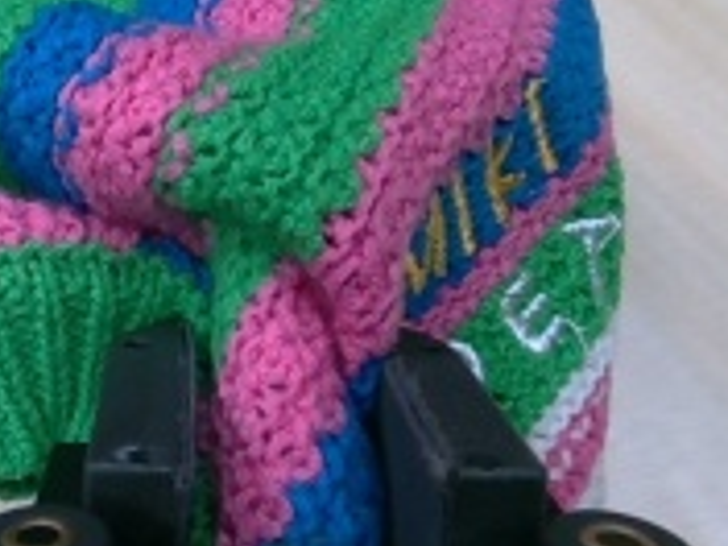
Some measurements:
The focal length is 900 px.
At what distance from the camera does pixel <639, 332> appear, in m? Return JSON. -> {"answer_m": 0.210}
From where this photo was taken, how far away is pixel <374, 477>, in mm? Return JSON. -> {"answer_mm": 87}
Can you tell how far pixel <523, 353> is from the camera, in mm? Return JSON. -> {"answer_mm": 114}
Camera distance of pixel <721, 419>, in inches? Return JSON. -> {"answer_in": 7.8}
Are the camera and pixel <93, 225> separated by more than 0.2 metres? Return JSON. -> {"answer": false}
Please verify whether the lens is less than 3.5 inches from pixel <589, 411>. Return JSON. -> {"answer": false}
